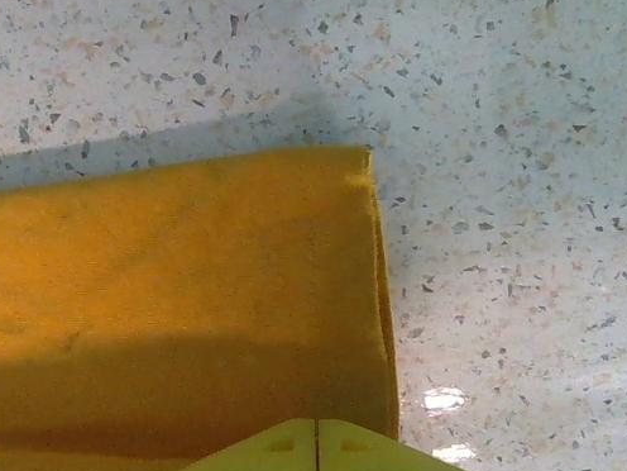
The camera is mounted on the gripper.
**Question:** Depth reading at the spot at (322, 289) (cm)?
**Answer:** 12.5 centimetres

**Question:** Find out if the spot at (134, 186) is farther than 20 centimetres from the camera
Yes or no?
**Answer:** no

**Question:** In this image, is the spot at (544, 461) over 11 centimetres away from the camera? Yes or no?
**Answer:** yes

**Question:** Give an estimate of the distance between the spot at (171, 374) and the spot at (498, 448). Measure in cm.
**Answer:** 9.6 centimetres

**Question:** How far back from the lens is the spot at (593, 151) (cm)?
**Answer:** 12.7 centimetres

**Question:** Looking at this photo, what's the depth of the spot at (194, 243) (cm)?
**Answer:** 12.5 centimetres

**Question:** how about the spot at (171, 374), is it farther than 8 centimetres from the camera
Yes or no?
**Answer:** yes

